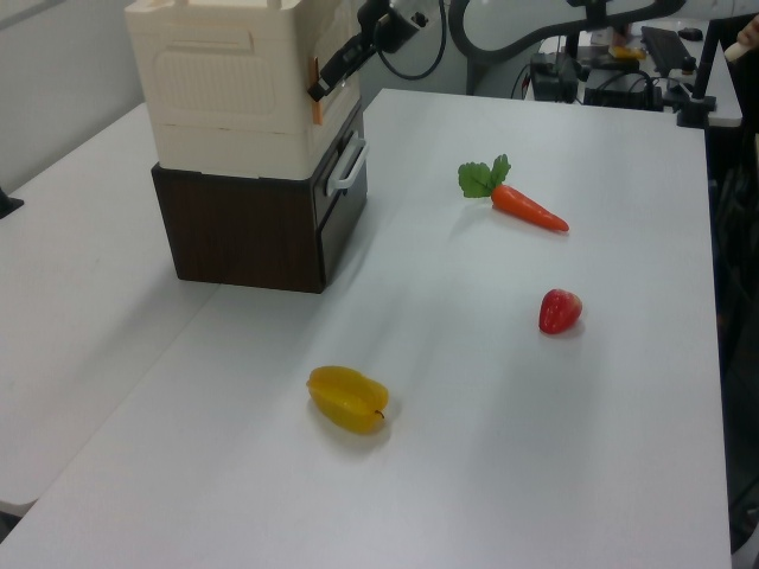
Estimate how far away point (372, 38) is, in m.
0.958
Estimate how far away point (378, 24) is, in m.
0.947
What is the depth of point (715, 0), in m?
0.805
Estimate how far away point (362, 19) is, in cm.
95.7
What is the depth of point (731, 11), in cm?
82.2
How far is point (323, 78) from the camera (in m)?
1.015
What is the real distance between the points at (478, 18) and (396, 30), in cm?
16.3
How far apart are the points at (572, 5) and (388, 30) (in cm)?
25.1
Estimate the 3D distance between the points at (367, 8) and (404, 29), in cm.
5.8
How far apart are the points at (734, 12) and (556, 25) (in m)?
0.207
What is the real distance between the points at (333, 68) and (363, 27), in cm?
6.5
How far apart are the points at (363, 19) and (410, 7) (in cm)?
7.2
